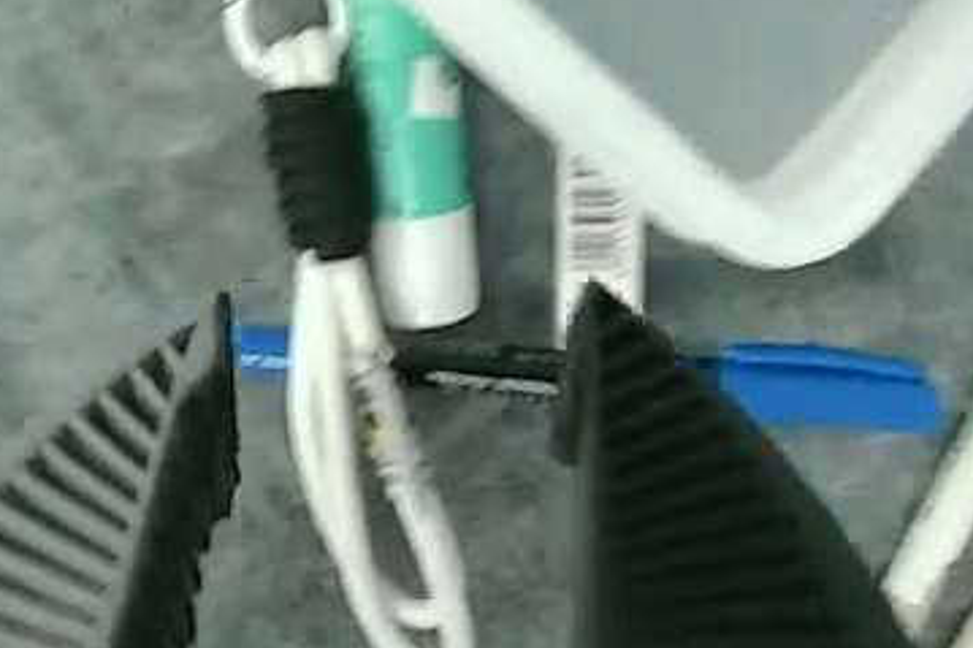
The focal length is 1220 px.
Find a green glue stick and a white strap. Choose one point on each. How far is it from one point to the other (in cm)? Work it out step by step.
Green glue stick: at (410, 166), depth: about 22.5 cm
White strap: at (315, 166), depth: about 21.8 cm
Offset in the image plane: about 1.7 cm
Depth offset = 22.5 - 21.8 = 0.7 cm
Straight-line distance = sqrt(offset in the image plane^2 + depth offset^2) = sqrt(1.7^2 + 0.7^2) = 1.8 cm
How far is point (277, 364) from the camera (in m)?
0.242
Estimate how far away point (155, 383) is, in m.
0.119
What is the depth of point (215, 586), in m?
0.262
